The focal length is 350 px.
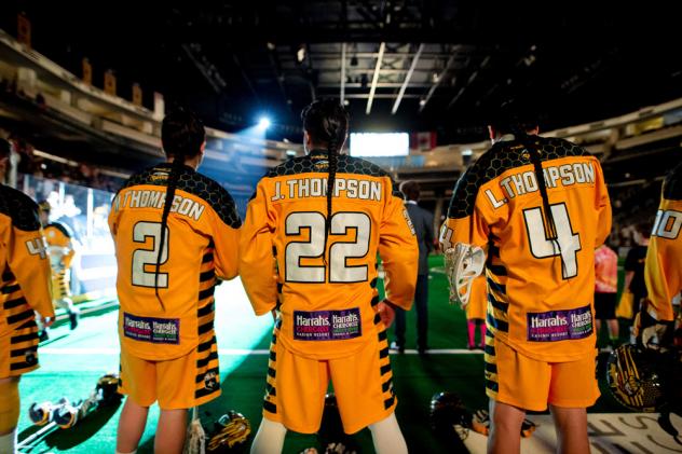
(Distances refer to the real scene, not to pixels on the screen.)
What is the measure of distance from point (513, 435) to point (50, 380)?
450 centimetres

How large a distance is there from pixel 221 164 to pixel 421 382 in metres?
24.8

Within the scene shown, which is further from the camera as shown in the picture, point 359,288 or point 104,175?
point 104,175

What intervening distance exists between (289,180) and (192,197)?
1.87ft

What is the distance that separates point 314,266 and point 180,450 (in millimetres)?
1208

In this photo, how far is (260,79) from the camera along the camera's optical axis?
20.0 metres

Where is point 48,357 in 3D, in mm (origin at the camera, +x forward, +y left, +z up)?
(4438, 3718, -1657)

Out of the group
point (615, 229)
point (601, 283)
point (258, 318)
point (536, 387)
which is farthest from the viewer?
point (615, 229)

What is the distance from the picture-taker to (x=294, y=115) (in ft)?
84.3

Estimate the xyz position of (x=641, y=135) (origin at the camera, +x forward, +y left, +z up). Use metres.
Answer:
(21.72, -18.67, 5.70)

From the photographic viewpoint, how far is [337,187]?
1702 millimetres

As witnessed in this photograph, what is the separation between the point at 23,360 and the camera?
2074mm

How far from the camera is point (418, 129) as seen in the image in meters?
26.9

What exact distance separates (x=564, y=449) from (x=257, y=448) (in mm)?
1441

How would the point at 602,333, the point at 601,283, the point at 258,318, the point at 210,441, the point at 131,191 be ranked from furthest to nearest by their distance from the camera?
the point at 258,318 > the point at 602,333 > the point at 601,283 > the point at 210,441 > the point at 131,191

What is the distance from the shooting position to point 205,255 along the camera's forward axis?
1.99 m

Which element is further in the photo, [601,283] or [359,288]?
[601,283]

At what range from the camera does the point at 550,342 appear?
5.34 ft

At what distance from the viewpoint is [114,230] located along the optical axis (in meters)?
2.01

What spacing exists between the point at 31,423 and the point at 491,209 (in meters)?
3.90

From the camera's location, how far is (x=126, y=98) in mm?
17750

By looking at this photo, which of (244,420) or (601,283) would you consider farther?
(601,283)

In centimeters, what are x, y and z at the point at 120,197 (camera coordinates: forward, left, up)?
(193, 122, 16)
